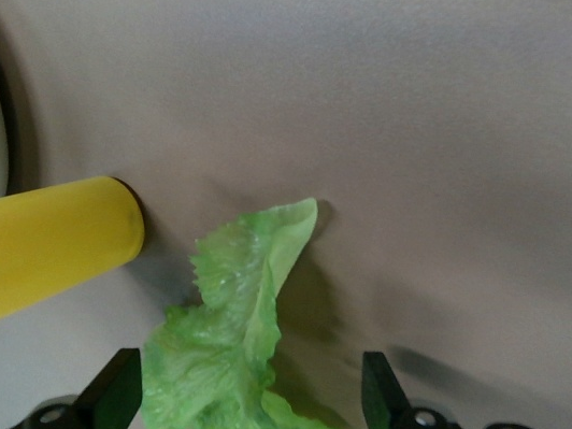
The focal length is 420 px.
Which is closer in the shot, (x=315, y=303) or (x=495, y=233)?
(x=495, y=233)

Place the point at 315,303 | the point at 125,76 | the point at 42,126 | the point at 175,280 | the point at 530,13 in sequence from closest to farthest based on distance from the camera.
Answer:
the point at 530,13
the point at 315,303
the point at 125,76
the point at 175,280
the point at 42,126

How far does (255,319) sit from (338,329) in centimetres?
3.4

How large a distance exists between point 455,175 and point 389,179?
2.1 centimetres

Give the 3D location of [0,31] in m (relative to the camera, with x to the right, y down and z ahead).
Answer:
(-0.162, -0.104, 0.231)

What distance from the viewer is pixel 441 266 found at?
0.139 metres

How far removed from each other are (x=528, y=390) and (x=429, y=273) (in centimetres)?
4.9

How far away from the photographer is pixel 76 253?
182 mm

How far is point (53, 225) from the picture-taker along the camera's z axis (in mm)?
174

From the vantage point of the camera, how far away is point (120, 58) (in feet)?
0.621

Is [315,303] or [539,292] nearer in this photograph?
[539,292]

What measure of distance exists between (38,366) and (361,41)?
13.97 inches

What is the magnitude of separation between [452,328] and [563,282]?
38 millimetres

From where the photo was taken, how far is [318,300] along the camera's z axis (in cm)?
16.8

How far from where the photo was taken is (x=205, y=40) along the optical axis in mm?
162

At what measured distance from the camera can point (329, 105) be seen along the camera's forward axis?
5.65 inches

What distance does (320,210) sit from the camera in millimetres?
157

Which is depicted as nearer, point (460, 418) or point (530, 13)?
point (530, 13)

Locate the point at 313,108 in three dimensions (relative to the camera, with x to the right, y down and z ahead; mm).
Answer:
(10, -38, 147)

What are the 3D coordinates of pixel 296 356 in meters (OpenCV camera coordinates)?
(0.004, 0.062, 0.183)

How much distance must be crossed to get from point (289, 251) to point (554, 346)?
0.090 metres

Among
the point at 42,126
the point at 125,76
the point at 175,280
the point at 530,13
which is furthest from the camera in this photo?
the point at 42,126

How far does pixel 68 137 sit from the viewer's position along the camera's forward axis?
22.7 cm
